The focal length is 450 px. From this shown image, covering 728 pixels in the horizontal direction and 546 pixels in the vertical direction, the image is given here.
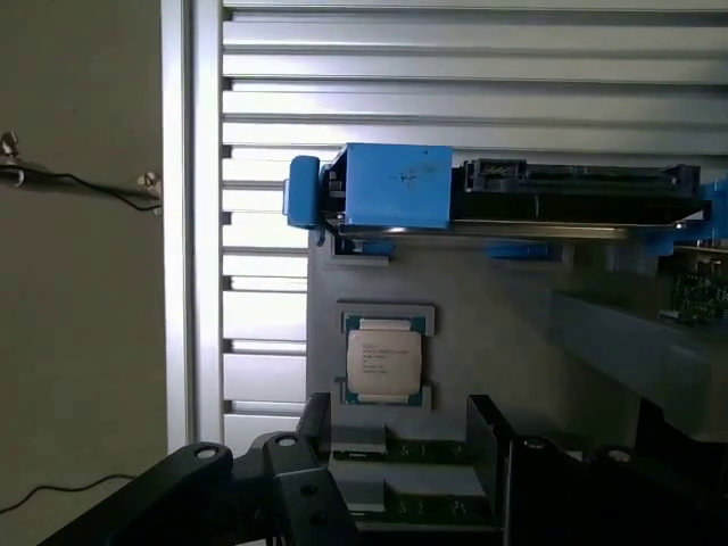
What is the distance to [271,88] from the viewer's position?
0.857ft

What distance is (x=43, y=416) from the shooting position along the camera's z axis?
1132 millimetres

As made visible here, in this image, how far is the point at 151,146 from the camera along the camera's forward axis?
1.05 m

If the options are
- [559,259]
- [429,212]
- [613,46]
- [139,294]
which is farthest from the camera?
[139,294]

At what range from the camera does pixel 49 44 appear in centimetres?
104.9

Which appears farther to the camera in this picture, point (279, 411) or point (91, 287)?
point (91, 287)

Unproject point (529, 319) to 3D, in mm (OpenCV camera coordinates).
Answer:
(97, 24, 260)

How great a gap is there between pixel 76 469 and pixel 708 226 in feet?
4.63

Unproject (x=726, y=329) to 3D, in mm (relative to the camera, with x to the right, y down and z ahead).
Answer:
(162, 23, 198)

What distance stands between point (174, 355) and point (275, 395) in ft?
0.22

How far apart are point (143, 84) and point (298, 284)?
1.01 metres

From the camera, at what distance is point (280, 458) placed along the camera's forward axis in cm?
9.4

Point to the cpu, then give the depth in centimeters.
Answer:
(386, 358), 25.0 centimeters

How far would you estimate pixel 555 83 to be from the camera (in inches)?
10.00

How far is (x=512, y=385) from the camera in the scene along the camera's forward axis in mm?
264

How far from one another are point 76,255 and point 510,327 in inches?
45.03

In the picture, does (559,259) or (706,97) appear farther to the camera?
(706,97)

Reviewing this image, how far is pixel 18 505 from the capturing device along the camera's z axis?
1.16 m
